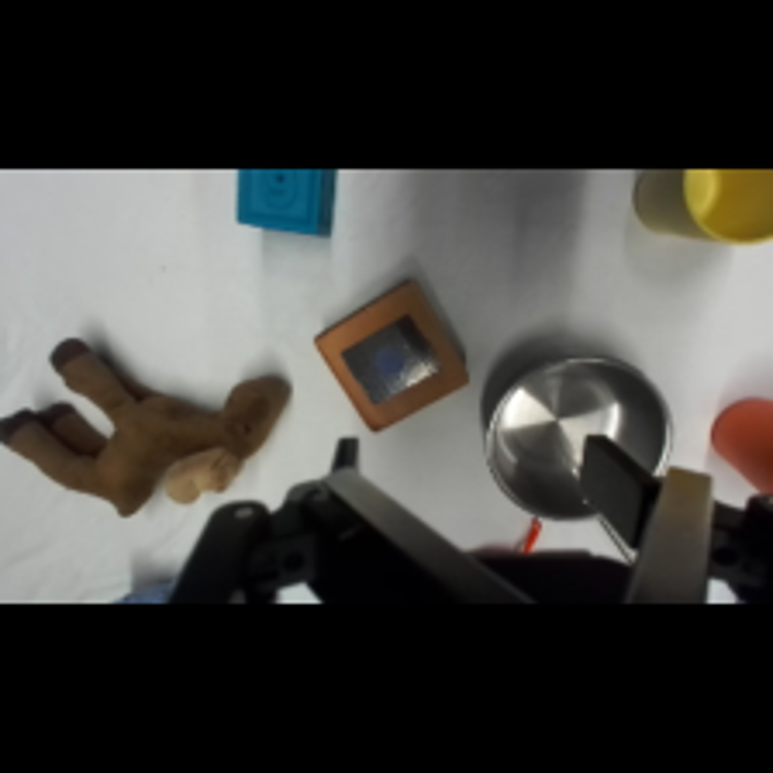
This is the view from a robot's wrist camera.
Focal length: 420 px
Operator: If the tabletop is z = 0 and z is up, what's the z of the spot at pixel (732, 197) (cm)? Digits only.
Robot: 2.4
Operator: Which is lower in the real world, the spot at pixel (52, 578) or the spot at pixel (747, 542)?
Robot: spot at pixel (52, 578)
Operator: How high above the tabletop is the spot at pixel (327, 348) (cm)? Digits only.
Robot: 3.9
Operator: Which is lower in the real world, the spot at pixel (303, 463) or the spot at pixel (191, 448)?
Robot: spot at pixel (303, 463)
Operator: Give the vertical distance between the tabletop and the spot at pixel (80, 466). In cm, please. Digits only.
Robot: 4.7
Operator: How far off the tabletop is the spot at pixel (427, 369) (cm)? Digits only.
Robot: 3.8
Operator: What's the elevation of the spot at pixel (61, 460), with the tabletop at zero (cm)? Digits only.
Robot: 4.6
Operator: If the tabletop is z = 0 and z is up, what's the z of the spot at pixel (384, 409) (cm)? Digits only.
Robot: 3.8
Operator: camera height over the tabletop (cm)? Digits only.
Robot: 34.6
